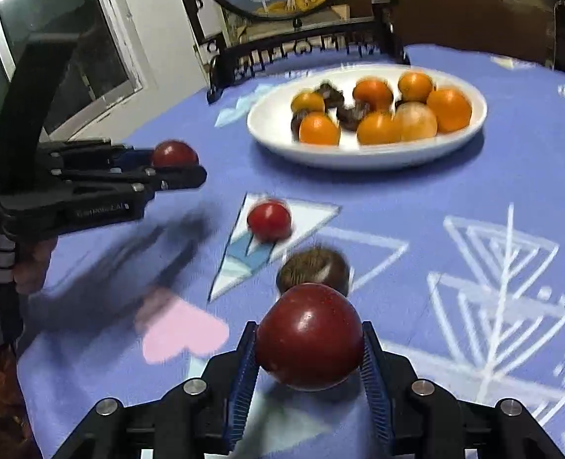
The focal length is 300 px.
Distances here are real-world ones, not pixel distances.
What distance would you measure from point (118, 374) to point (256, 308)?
0.11m

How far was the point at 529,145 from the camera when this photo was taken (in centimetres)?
22.0

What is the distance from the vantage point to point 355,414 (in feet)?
0.38

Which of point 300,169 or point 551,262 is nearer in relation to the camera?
point 551,262

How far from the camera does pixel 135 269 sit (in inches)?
9.39

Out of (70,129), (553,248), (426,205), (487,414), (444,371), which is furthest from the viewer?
(70,129)

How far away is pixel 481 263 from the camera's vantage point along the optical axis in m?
0.15

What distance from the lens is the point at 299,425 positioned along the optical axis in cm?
11.9

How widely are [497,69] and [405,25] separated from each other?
31.62 inches

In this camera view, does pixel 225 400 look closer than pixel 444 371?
Yes

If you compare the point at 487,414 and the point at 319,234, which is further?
the point at 319,234

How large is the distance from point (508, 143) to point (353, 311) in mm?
261

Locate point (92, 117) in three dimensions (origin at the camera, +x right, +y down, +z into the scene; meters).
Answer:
(-0.907, -0.542, 1.163)

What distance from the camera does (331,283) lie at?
0.505ft

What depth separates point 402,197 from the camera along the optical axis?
8.40 inches

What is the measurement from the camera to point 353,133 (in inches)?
11.45

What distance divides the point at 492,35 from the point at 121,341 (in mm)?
1332

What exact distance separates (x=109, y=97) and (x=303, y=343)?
1.56 metres

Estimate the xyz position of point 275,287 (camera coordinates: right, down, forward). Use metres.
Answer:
(-0.004, 0.036, 0.186)

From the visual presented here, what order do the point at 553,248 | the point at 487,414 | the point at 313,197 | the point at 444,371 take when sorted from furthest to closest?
the point at 313,197 → the point at 553,248 → the point at 444,371 → the point at 487,414

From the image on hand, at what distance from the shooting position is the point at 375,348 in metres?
0.09

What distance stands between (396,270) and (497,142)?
0.19 meters

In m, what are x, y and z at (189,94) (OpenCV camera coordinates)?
(-0.501, -0.718, 1.452)
